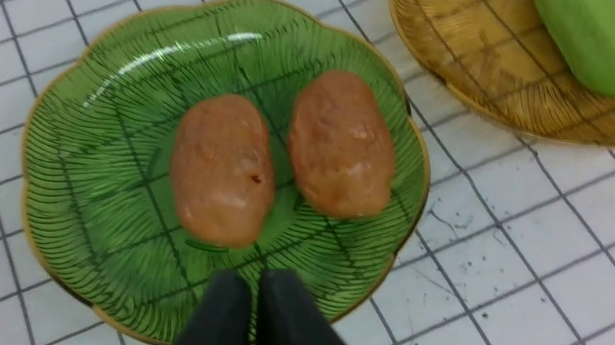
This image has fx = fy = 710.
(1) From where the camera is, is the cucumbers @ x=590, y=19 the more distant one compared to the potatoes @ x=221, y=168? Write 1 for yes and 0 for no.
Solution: 1
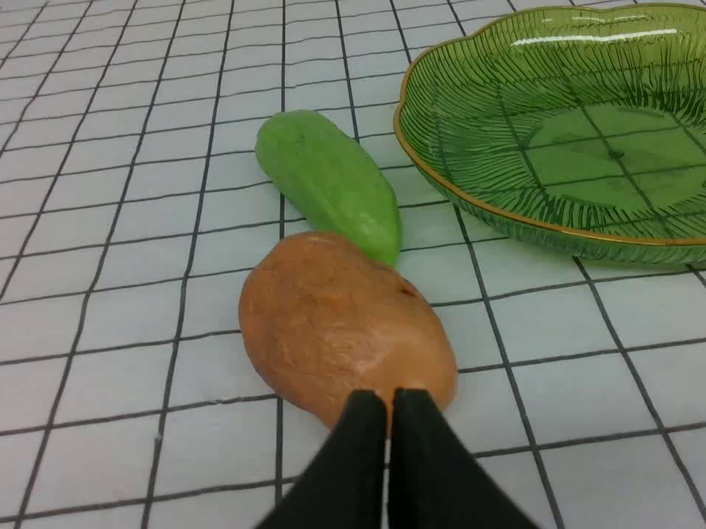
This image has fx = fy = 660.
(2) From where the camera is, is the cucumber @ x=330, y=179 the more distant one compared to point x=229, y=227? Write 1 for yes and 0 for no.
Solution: 0
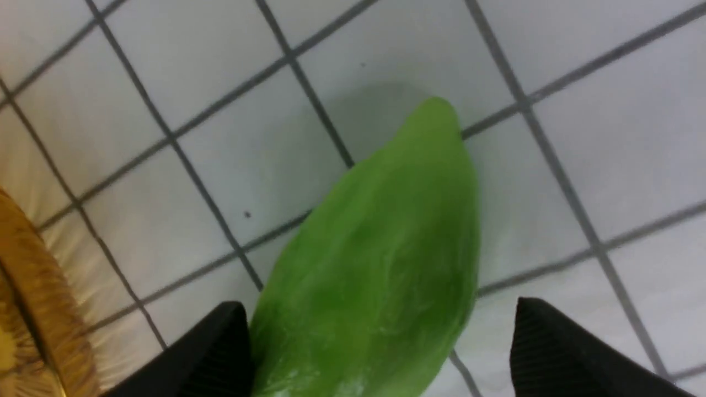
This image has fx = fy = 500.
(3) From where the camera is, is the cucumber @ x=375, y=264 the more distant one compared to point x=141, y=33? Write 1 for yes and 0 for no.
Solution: 0
